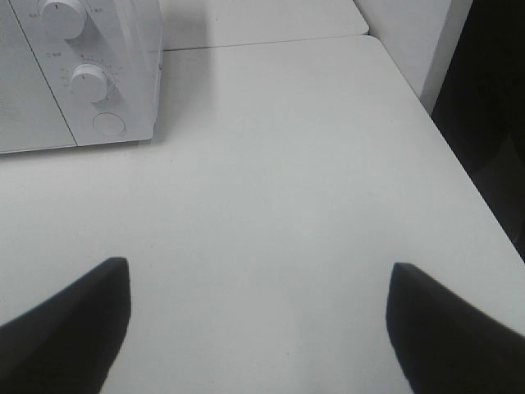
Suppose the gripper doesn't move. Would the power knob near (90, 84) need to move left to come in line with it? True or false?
False.
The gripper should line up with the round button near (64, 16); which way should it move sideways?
left
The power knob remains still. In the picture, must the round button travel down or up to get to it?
down
